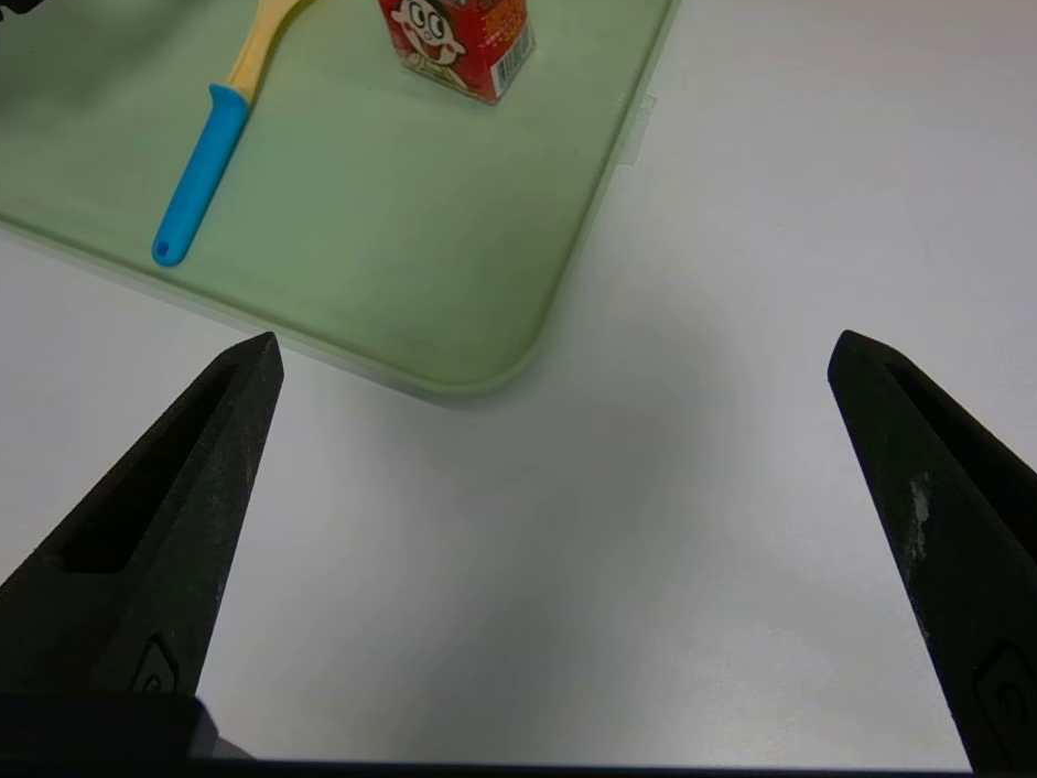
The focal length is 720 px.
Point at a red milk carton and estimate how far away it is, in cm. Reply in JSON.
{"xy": [458, 24], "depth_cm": 24.8}
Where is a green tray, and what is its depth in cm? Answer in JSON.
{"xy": [390, 236], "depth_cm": 28.3}
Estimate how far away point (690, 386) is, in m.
0.25
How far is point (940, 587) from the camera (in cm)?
8.6
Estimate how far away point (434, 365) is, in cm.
26.8
